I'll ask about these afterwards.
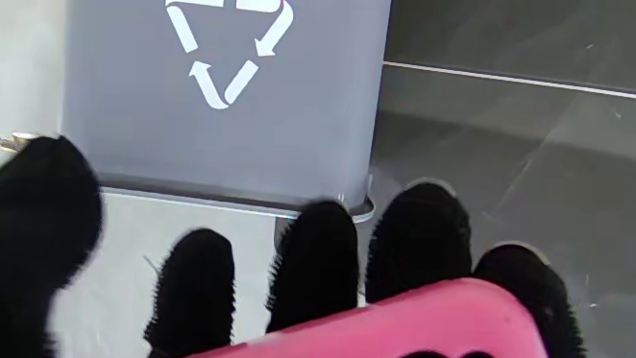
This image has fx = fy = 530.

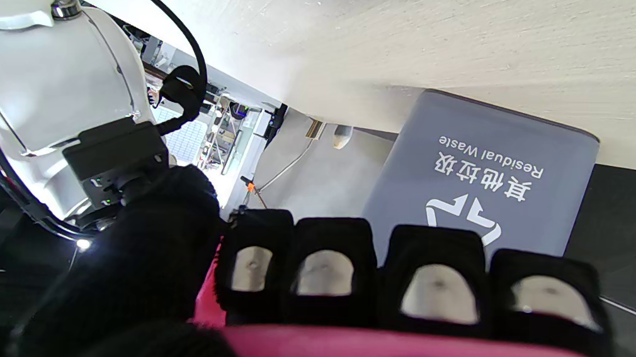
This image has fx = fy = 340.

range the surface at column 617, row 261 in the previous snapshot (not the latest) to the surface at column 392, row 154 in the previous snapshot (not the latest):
7.7 in.
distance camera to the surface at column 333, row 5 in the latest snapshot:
12.1 in.
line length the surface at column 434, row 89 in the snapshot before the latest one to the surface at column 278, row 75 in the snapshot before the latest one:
7.5 in.
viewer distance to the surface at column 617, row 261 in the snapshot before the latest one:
17.0 in.
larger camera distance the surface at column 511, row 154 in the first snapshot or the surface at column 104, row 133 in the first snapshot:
The surface at column 511, row 154 in the first snapshot.
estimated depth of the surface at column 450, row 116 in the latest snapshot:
14.8 in.
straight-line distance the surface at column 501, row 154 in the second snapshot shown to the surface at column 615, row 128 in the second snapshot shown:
3.8 in.
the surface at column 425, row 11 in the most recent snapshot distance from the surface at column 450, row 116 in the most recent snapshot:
6.0 in.
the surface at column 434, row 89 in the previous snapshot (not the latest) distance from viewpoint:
19.0 in.
